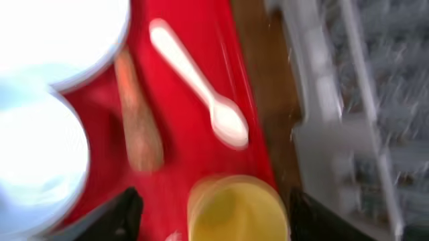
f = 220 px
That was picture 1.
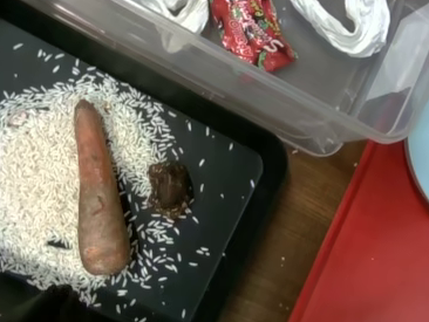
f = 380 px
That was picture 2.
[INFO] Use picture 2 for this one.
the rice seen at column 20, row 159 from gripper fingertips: 25.9 centimeters.
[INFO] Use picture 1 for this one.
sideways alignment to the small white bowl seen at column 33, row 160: Left by 16.5 centimeters.
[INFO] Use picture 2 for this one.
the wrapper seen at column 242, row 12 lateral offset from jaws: Left by 2.0 centimeters.
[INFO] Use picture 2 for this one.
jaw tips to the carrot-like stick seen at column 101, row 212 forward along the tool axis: 15.2 centimeters.
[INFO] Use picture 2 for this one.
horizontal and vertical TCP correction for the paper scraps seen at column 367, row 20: Right by 8.3 centimeters; up by 4.6 centimeters.
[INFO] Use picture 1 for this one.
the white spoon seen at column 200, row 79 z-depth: 23.6 centimeters.
